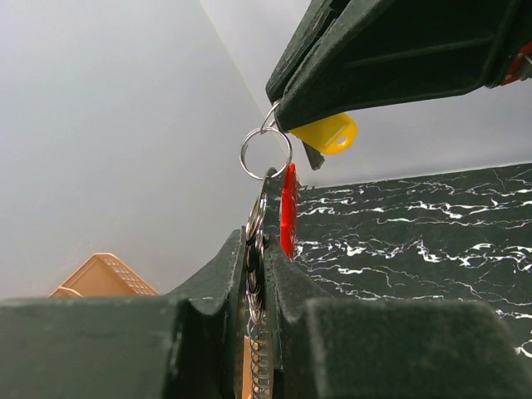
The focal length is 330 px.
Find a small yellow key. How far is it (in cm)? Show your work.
Pixel: (331, 135)
Edge pixels: (306, 143), (357, 126)
Size in the image = √((357 - 306)² + (143 - 126)²) = 54 px
Physical size ≈ 2.7 cm
Distance from the camera = focal length · physical size / size in the image = 330 · 2.7 / 54 = 16.5 cm
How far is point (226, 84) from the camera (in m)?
0.866
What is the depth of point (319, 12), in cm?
11.5
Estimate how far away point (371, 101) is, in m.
0.133
